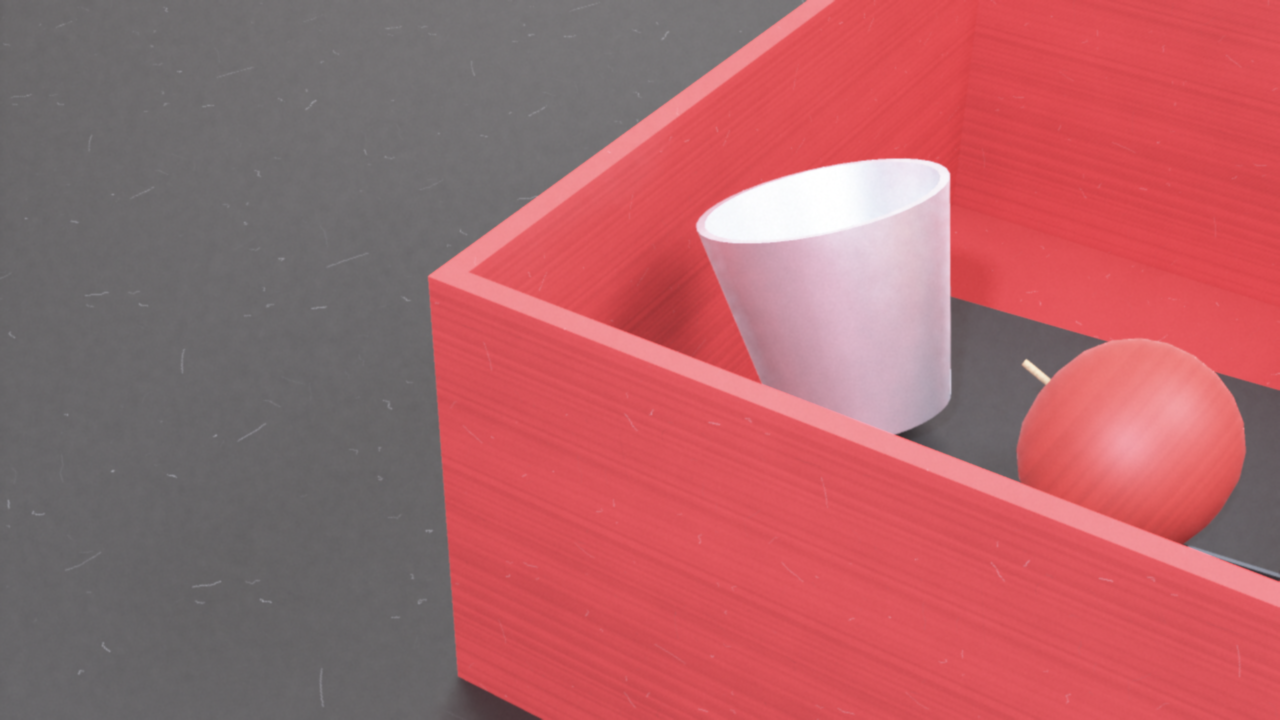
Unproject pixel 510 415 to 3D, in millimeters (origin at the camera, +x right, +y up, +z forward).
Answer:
(-40, -17, 552)

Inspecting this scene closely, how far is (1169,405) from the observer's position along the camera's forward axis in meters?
0.540

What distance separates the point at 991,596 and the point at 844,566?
0.146 ft

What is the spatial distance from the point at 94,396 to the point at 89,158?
0.697ft

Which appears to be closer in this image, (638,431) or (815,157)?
(638,431)

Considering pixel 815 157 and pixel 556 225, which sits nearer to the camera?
pixel 556 225

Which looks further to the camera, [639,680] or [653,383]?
[639,680]

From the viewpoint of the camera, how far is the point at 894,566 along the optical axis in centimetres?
49.2

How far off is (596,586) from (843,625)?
0.091m

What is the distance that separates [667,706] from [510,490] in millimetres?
87

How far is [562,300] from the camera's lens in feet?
1.961

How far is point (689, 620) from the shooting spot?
0.553m

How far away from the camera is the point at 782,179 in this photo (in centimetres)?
63.6

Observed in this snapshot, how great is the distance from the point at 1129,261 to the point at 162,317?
1.490ft

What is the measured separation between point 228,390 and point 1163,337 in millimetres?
415

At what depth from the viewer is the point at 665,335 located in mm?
673

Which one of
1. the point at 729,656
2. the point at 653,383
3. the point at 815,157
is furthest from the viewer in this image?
the point at 815,157

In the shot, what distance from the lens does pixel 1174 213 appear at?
0.835 metres

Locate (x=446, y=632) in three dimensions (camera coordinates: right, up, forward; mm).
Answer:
(-71, -100, 659)

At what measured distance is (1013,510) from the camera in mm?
459

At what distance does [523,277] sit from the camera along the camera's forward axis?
572 mm

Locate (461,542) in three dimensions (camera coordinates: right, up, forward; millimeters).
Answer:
(-59, -61, 599)

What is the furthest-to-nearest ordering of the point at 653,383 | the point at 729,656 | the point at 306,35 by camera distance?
the point at 306,35 > the point at 729,656 > the point at 653,383
